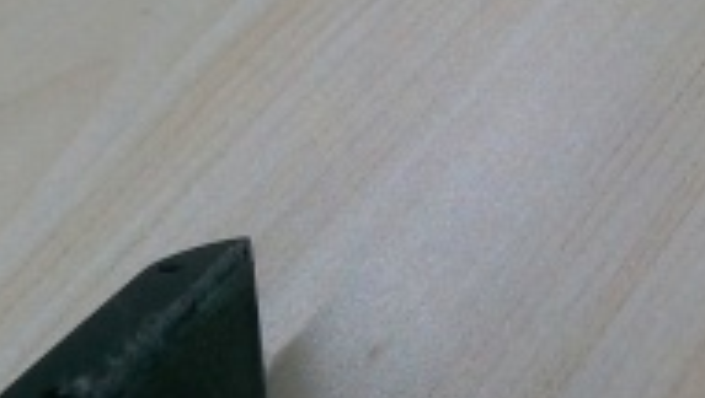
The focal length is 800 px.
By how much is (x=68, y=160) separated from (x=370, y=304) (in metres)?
0.053

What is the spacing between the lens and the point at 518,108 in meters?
0.123

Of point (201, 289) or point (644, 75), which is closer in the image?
point (201, 289)

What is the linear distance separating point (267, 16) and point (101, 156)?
0.035 metres

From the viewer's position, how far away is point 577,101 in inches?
4.83

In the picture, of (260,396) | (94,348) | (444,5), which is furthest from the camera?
(444,5)

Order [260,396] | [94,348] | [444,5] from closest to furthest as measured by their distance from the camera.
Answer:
[94,348]
[260,396]
[444,5]

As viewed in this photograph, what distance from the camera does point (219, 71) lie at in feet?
0.445

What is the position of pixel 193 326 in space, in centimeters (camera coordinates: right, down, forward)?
(-1.4, 1.2, 7.8)

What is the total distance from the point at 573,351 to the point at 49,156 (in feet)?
0.275

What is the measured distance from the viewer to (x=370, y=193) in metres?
0.120

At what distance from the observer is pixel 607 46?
0.127 metres

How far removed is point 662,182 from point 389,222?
0.041m

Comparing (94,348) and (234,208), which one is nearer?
(94,348)

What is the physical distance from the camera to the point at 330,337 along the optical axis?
10.9 centimetres

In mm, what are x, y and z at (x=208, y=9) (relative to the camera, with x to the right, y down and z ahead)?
(-23, -32, 144)

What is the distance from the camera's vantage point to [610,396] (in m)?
0.098

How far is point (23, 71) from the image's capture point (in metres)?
0.142

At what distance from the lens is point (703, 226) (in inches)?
4.25

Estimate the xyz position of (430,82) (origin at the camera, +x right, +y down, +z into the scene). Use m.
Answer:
(0.013, -0.018, 0.128)

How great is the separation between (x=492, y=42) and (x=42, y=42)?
0.074 m

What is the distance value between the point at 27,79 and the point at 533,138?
81mm
